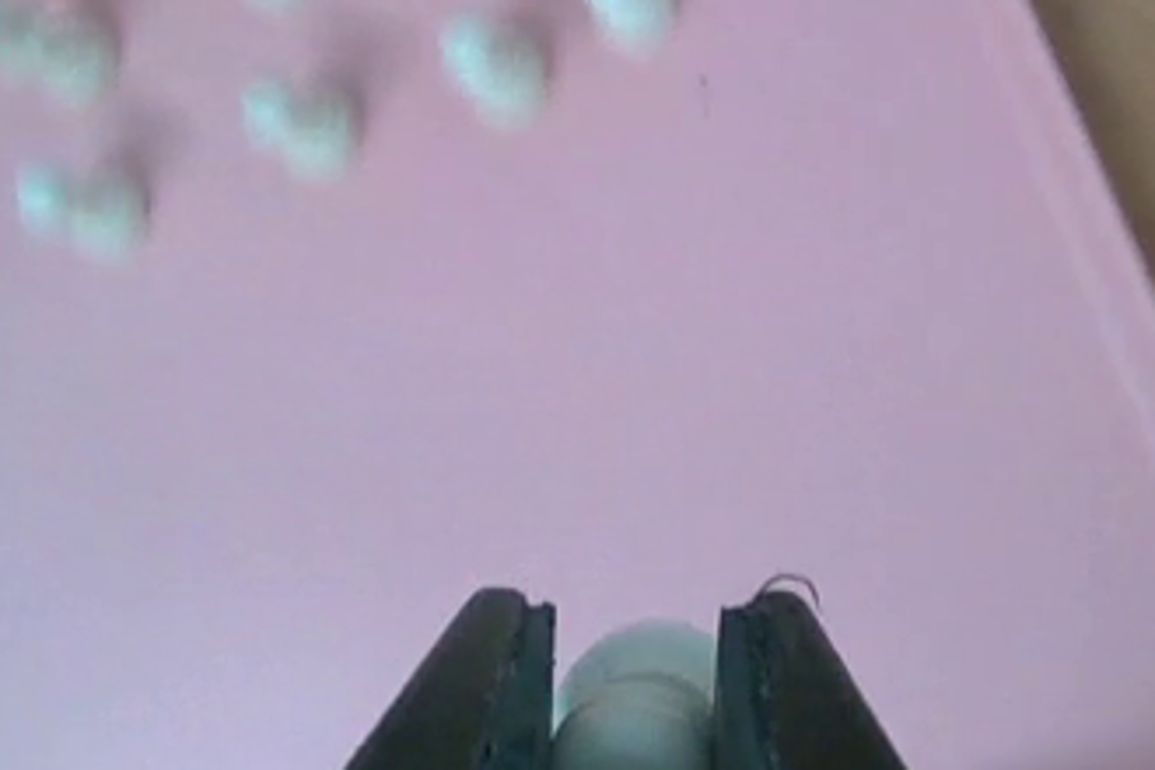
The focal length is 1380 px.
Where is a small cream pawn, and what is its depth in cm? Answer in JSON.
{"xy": [498, 71], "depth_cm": 26.7}
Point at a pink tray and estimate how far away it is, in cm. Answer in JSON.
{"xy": [47, 572], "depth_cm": 27.7}
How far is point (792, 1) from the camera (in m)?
0.261
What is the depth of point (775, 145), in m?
0.257
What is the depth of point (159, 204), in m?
0.287
